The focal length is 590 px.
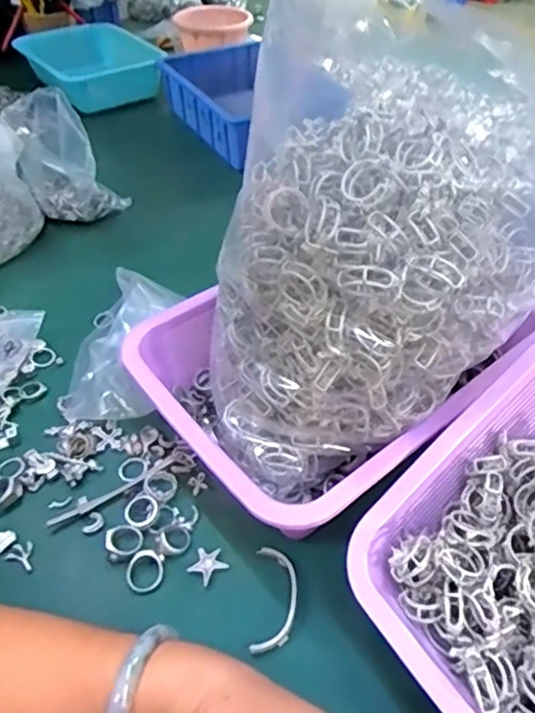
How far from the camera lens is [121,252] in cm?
70.8

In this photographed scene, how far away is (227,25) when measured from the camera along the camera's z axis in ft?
3.51

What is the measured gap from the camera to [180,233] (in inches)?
27.77

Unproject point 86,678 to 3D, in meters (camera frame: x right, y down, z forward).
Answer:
(-0.089, 0.159, 0.322)

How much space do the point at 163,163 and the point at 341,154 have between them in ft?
1.96

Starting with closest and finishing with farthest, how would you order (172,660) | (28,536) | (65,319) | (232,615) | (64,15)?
(172,660) → (232,615) → (28,536) → (65,319) → (64,15)

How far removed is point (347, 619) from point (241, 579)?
0.07m

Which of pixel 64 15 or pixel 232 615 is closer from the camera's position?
pixel 232 615

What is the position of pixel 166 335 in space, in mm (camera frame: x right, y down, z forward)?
(-81, -18, 486)

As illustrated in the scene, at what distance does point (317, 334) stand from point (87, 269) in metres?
0.44

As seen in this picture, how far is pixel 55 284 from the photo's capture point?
26.69 inches

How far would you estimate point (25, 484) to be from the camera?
18.37 inches

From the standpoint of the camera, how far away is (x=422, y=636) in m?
0.34

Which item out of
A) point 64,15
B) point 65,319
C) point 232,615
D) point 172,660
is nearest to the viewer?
point 172,660

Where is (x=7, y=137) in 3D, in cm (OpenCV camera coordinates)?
(-26.1, -22.1, 59.5)

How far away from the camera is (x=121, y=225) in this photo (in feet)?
2.43

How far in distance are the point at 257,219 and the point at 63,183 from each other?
0.49m

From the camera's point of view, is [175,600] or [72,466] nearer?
[175,600]

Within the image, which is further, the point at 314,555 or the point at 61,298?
the point at 61,298

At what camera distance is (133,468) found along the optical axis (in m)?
0.48

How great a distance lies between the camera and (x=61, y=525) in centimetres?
44.4

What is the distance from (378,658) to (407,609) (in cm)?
4.3

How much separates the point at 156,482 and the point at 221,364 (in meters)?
0.11
